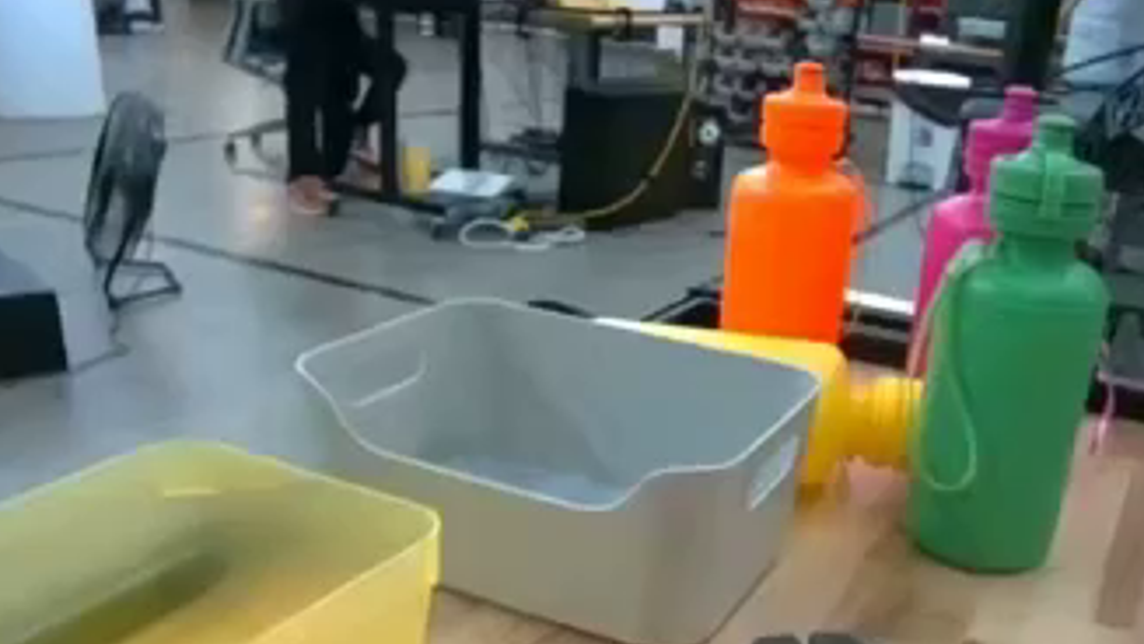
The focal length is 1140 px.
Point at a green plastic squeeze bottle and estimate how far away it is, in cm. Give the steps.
Pixel: (1009, 365)
Edge pixels: (958, 564), (1068, 119)
Size in the image = √((1068 − 958)² + (564 − 119)²) = 458 px
Physical size ≈ 19.5 cm
Depth = focal length × physical size / size in the image = 1140 × 19.5 / 458 = 48.5 cm
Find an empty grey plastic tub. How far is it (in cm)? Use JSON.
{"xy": [575, 470], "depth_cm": 56.5}
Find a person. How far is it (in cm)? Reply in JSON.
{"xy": [320, 71], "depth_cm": 413.6}
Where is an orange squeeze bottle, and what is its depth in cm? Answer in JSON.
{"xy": [795, 218], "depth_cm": 62.8}
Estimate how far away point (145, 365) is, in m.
3.082
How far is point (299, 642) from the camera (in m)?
0.321
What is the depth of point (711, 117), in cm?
494.3
